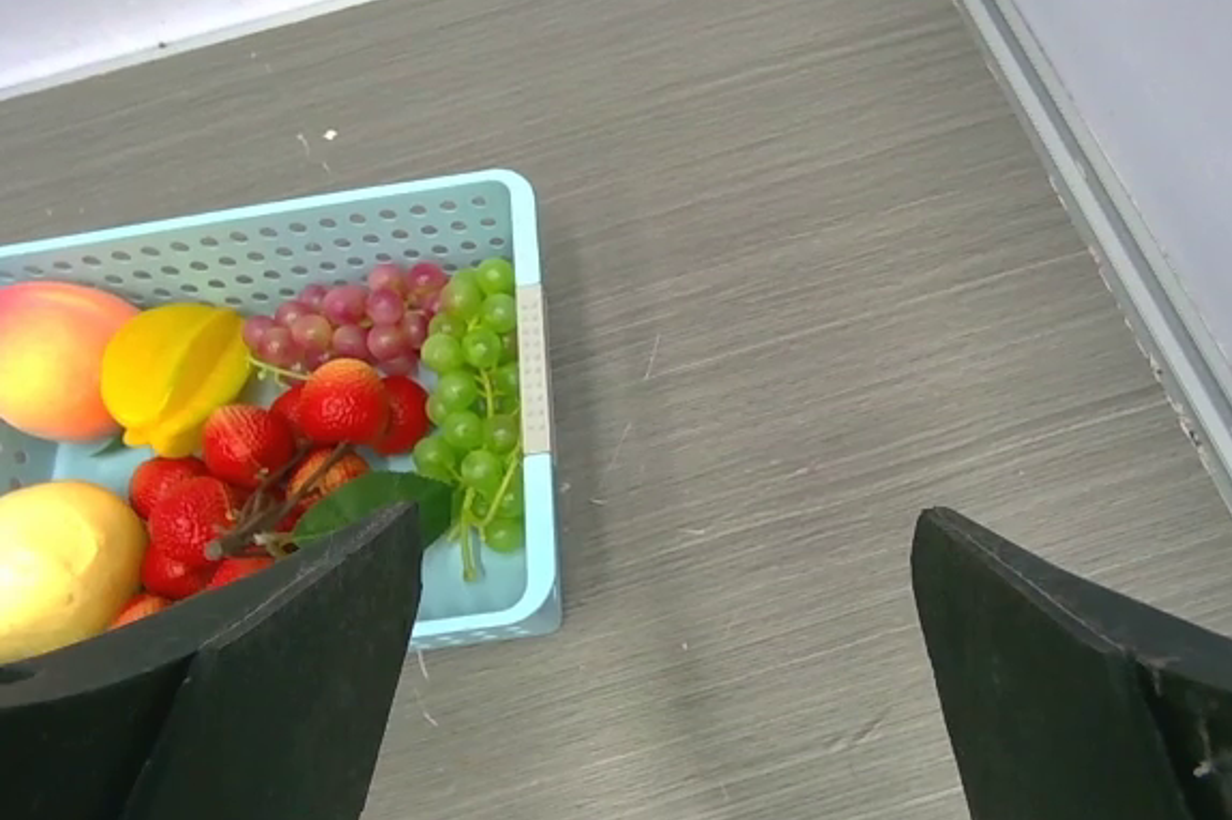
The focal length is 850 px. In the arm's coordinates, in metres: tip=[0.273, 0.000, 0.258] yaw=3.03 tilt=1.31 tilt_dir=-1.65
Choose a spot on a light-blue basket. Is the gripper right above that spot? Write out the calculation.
Light-blue basket: pixel (245, 258)
Where the gripper would land: (728, 697)
Error right in the picture ≈ -0.232 m
Error up in the picture ≈ 0.202 m
Picture right, in the arm's axes = (cos(yaw), sin(yaw)) = (cos(3.03), sin(3.03)) = (-0.994, 0.111)
Picture up, in the arm's axes = (-sin(yaw), cos(yaw)) = (-0.111, -0.994)
Move = error right × picture right + error up × picture up = -0.232 × (-0.994, 0.111) + 0.202 × (-0.111, -0.994) = (0.208, -0.227) m
Target = tip + move = (0.273, 0.000) + (0.208, -0.227) = (0.481, -0.227) m
Distance to move = √(0.208² + (-0.227)²) = 0.308 m
Lined up (within 0.02 m)? 0.308 ≥ 0.02, so no
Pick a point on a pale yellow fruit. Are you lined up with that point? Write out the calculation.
Pale yellow fruit: pixel (74, 544)
Where the gripper would land: (728, 697)
Error right in the picture ≈ -0.276 m
Error up in the picture ≈ 0.056 m
Picture right, in the arm's axes = (cos(yaw), sin(yaw)) = (cos(3.03), sin(3.03)) = (-0.994, 0.111)
Picture up, in the arm's axes = (-sin(yaw), cos(yaw)) = (-0.111, -0.994)
Move = error right × picture right + error up × picture up = -0.276 × (-0.994, 0.111) + 0.056 × (-0.111, -0.994) = (0.268, -0.086) m
Target = tip + move = (0.273, 0.000) + (0.268, -0.086) = (0.541, -0.086) m
Distance to move = √(0.268² + (-0.086)²) = 0.281 m
Lined up (within 0.02 m)? 0.281 ≥ 0.02, so no
